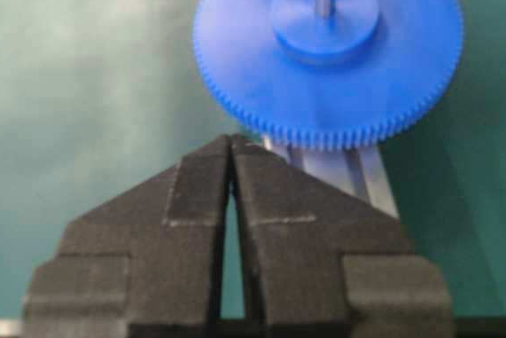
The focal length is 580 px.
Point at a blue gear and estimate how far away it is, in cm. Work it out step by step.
Pixel: (341, 82)
Edges: (202, 75), (459, 6)
Apparent span = sqrt((459 - 202)**2 + (75 - 6)**2) = 266 px
Physical span ~ 14.4 cm
Depth = focal length * physical span / apparent span = 580 * 14.4 / 266 = 31.4 cm
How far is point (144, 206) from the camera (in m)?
0.102
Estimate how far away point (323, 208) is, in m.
0.101
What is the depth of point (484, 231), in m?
0.300
